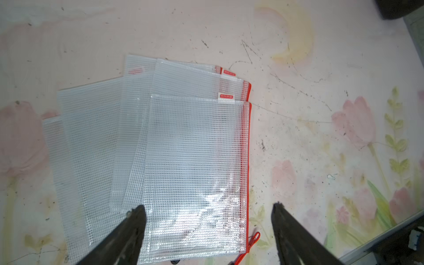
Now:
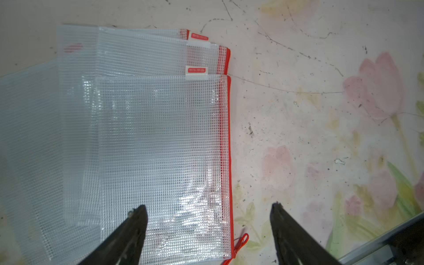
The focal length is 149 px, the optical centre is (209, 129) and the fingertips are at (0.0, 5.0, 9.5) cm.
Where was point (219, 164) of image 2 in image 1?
[240, 170]
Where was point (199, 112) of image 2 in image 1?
[226, 127]
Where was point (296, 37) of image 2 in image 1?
[297, 79]
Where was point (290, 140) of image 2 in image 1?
[293, 156]
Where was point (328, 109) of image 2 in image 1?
[321, 135]
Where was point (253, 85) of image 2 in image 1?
[265, 111]
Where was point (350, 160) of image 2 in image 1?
[339, 176]
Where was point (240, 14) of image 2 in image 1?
[257, 59]
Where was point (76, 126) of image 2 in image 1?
[130, 129]
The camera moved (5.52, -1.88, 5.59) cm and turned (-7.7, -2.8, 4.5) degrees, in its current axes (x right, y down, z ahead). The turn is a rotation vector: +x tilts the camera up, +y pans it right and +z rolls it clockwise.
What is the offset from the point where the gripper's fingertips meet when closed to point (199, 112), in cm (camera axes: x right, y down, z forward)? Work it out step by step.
In image 1: (226, 127)
Lens distortion: small
Without the rotation = (226, 127) rotated by (7.7, 2.8, -4.5) degrees = (233, 105)
Disparity in x = 233 - 199 = 34 px
Pixels from centre = 233 - 209 = 24 px
Depth = (focal length * move right - pixels from centre * move ahead) / disparity = (149 * 5.52 - 24 * 5.59) / 34 = (822.48 - 134.16) / 34 = 688.32 / 34 = 20.2 cm
Right of the camera = (x - centre x) * depth / focal length = (199 - 209) * 20.2 / 149 = -1.4 cm
Down from the camera = (y - centre y) * depth / focal length = (112 - 129) * 20.2 / 149 = -2.3 cm
From the fingertips = (right, down, depth) - fingertips = (-1.4, -2.3, 20.2) - (0.0, 5.0, 9.5) = (-1.4, -7.3, 10.7) cm
Would closing now pinch that exact spot? no
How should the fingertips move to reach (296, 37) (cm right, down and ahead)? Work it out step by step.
In image 1: (297, 79)
Lens distortion: small, but non-square pixels can throw off triangulation
Estimated depth ≈ 22.4 cm
Right of the camera ≈ 13.3 cm
Down from the camera ≈ -13.0 cm
From the fingertips = (right, down, depth) - fingertips = (13.3, -13.0, 22.4) - (0.0, 5.0, 9.5) = (13.3, -18.0, 12.9) cm
Would closing now pinch that exact spot? no
